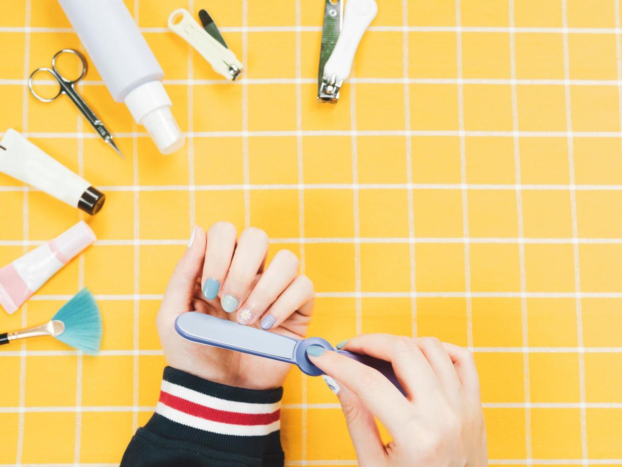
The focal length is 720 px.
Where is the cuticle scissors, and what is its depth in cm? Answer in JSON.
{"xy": [72, 94], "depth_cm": 53.2}
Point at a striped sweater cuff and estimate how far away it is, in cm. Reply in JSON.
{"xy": [217, 415], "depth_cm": 47.3}
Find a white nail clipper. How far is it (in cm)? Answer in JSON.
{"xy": [206, 41], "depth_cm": 52.7}
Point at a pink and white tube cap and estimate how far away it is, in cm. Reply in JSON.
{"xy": [74, 240], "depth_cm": 52.6}
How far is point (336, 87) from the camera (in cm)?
52.8
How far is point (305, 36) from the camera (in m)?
0.544
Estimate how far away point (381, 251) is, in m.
0.540
